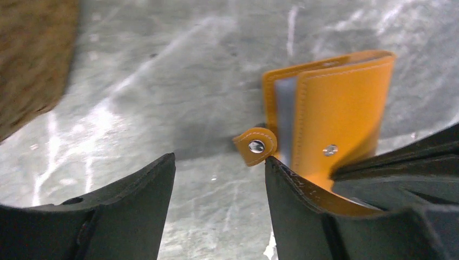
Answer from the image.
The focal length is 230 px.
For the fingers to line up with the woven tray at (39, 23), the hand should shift 6.1 centimetres left.
